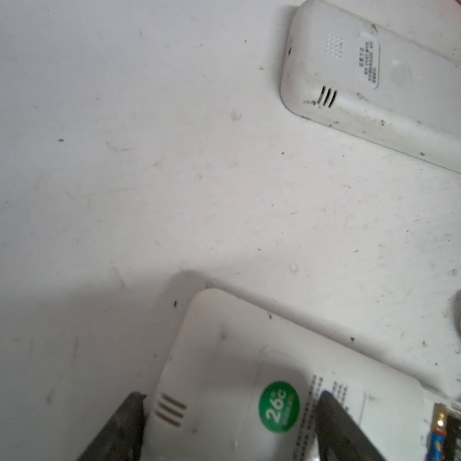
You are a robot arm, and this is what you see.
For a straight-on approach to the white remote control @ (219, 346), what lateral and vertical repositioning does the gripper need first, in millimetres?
left by 2, up by 17
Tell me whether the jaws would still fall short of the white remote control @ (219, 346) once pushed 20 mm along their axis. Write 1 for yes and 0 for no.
0
